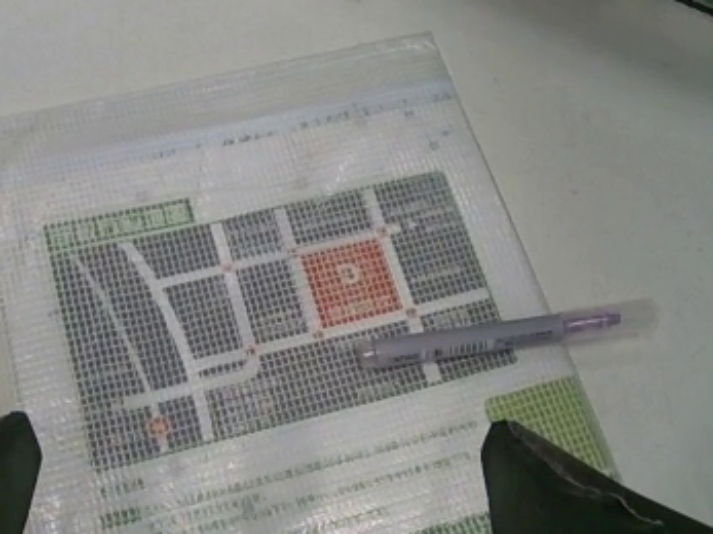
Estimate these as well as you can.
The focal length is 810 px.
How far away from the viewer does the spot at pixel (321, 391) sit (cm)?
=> 30.9
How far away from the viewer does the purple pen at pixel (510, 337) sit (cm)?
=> 31.8
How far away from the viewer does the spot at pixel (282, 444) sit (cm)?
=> 29.7
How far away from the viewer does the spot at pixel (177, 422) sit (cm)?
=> 29.7
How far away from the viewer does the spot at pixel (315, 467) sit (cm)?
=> 29.5
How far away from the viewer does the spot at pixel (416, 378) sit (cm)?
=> 31.6
